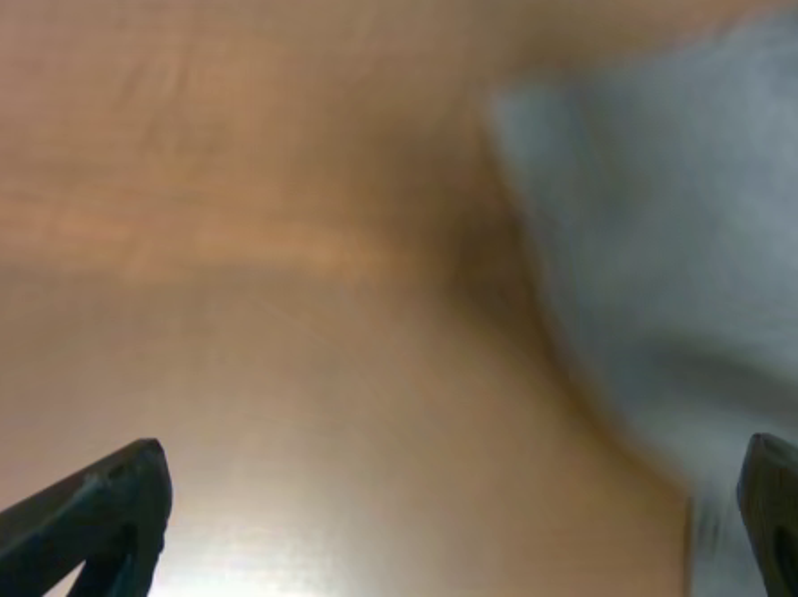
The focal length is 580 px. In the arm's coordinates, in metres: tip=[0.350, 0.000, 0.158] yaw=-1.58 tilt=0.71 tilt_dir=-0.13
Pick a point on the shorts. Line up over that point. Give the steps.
Shorts: at (777, 222)
Going straight down, the gripper lands at: (411, 453)
Offset right in the image ~ 0.185 m
Offset up in the image ~ 0.114 m
Image right, in the arm's axes = (cos(yaw), sin(yaw)) = (cos(-1.58), sin(-1.58)) = (-0.009, -1.000)
Image up, in the arm's axes = (-sin(yaw), cos(yaw)) = (1.000, -0.009)
Move = offset right * image right + offset up * image up = 0.185 * (-0.009, -1.000) + 0.114 * (1.000, -0.009) = (0.112, -0.186) m
Target = tip + move = (0.350, 0.000) + (0.112, -0.186) = (0.462, -0.186) m
Distance to move = sqrt(0.112**2 + (-0.186)**2) = 0.217 m
Lined up already (within 0.02 m)? 0.217 >= 0.02, so no
